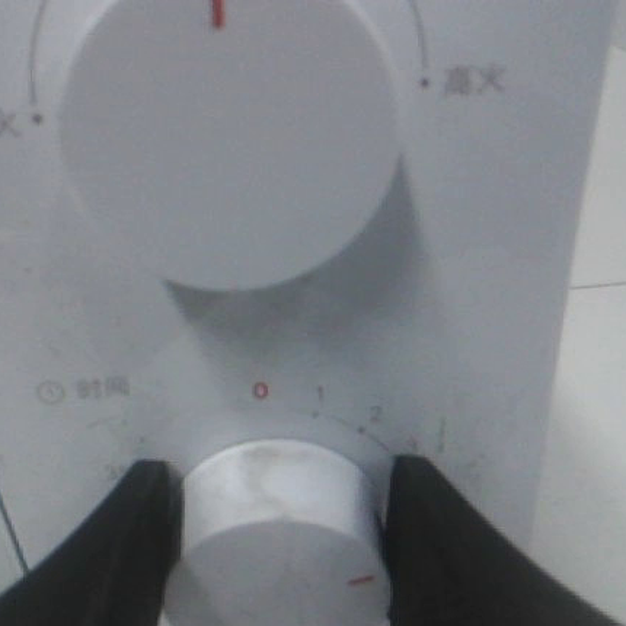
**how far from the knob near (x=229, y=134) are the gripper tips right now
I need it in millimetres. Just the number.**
66

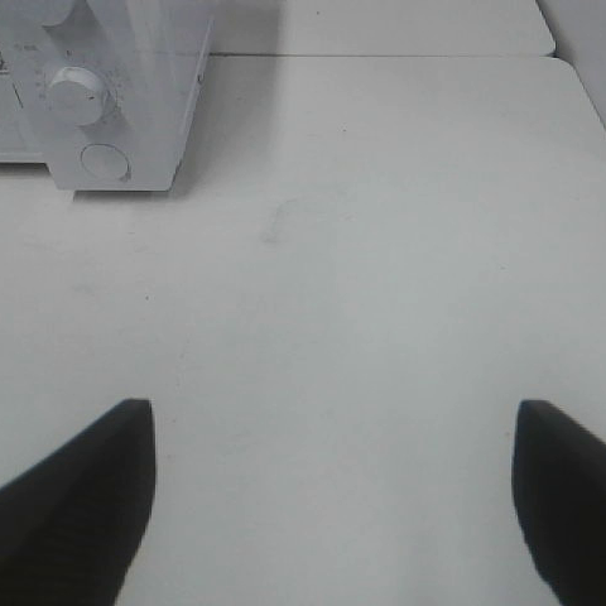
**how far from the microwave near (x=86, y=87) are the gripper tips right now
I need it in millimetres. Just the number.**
389

